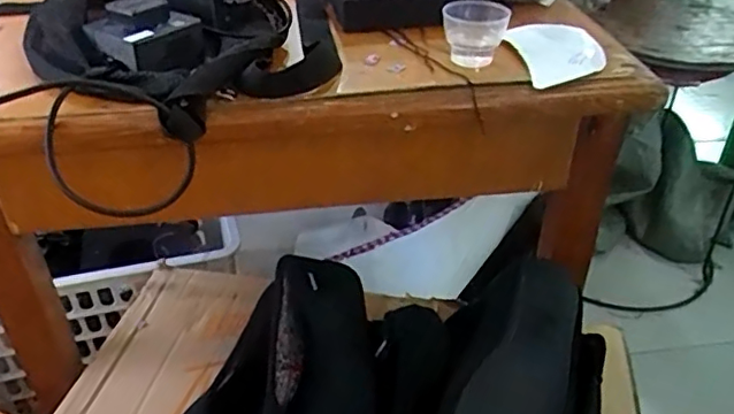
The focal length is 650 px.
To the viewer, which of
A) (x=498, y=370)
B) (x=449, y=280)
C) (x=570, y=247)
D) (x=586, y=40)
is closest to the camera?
(x=498, y=370)

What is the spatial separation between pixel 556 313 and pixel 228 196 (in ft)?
1.005

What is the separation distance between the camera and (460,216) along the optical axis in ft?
3.475

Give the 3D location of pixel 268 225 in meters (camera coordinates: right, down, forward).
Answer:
(-0.205, 0.040, 1.343)

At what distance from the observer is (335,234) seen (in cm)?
120.3

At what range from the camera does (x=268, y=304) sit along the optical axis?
597 mm

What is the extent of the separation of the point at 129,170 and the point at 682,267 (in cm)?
102.6

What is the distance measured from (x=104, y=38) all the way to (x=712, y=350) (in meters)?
1.008

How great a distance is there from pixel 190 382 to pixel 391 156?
306 millimetres

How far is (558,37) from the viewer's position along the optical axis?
59.3 cm

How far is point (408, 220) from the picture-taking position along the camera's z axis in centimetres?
113.6

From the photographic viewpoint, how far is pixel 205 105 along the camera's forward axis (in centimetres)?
50.0

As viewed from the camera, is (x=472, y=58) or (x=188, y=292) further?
(x=188, y=292)

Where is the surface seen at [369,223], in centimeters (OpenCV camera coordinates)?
(0.5, 3.0, 114.7)

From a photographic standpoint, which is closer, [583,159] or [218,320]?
[583,159]

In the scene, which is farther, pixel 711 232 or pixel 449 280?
pixel 711 232

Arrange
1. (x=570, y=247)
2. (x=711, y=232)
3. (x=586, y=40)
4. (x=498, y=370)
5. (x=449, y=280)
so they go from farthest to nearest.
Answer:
(x=711, y=232) → (x=449, y=280) → (x=570, y=247) → (x=586, y=40) → (x=498, y=370)

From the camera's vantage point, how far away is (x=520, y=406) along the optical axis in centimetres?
49.9

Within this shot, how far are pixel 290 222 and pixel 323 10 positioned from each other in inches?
28.05

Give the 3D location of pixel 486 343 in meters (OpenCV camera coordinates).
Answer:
(0.101, 0.116, 0.549)

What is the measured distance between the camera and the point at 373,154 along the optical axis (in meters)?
0.549

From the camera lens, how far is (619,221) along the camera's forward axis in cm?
121.8

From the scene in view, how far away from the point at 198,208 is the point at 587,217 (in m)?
0.381
